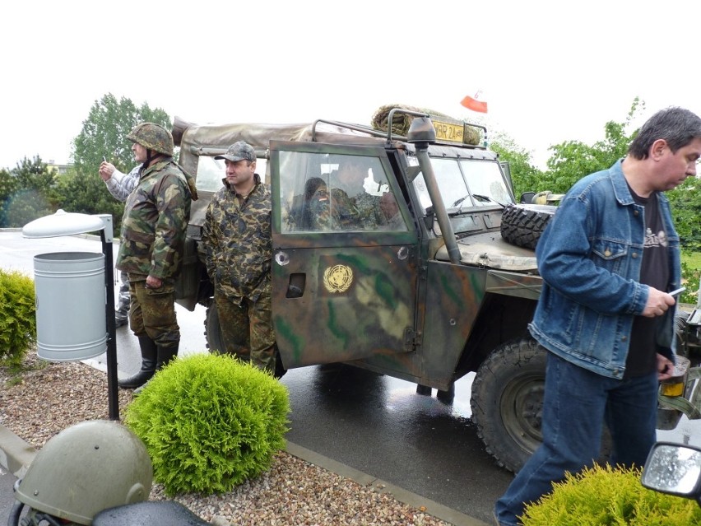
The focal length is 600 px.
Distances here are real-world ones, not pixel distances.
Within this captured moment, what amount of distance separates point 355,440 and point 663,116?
290 cm

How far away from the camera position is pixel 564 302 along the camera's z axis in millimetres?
2264

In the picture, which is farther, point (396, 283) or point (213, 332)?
point (213, 332)

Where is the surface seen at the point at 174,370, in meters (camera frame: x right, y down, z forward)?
(-0.93, 0.57, 3.20)

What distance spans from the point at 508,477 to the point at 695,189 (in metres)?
5.36

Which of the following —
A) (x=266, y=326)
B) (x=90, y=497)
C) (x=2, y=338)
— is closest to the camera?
(x=90, y=497)

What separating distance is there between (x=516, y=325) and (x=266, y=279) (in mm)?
1625

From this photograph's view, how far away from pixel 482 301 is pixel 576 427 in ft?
4.22

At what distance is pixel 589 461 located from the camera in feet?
7.51

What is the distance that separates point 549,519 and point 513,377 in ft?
5.26

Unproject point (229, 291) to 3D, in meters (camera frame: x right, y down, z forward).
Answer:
(-0.81, 0.19, 4.06)

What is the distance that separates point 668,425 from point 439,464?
1.36m

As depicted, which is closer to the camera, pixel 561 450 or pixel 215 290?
pixel 561 450

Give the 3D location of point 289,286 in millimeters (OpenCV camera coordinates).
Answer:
(-366, 138, 3596)

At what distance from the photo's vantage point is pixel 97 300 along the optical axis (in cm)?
363

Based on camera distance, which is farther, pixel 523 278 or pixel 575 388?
pixel 523 278

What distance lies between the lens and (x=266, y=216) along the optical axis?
400cm

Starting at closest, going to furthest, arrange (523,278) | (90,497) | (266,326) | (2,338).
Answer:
(90,497) < (523,278) < (266,326) < (2,338)

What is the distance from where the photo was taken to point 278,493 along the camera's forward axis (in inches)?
123

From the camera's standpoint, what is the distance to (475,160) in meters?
4.77

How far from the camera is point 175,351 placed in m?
4.67

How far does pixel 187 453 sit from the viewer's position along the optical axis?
300 cm

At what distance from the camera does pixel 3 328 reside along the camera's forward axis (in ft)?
15.9
